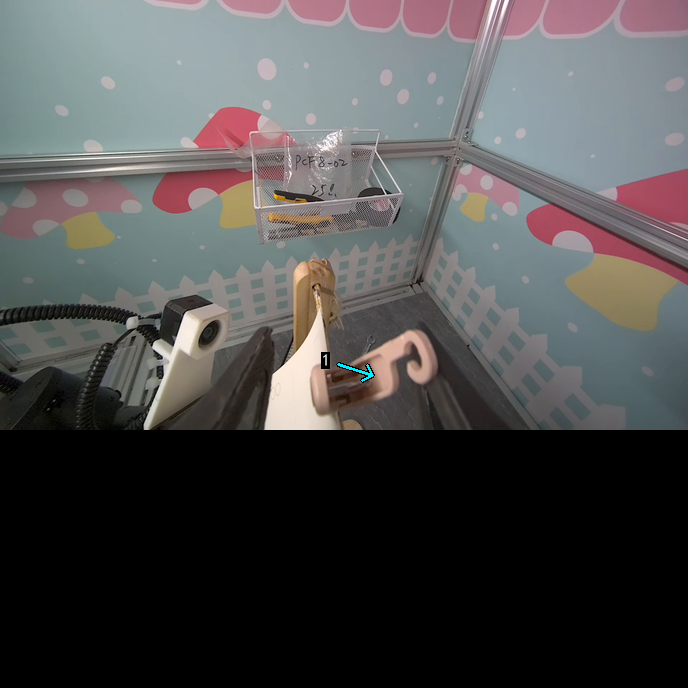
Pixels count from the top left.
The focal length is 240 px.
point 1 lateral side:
Right
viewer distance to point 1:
0.08 meters
